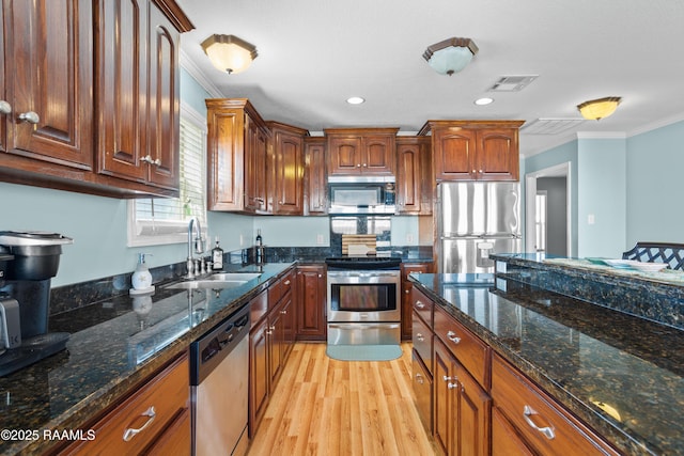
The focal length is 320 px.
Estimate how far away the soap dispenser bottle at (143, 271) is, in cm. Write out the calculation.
Edge pixels: (139, 253), (145, 293)
Actual span ≈ 20.0 cm
Apparent span = √((145 - 139)² + (293 - 253)²) = 40 px
Distance = focal length × actual span / apparent span = 320 × 20.0 / 40 = 160.0 cm
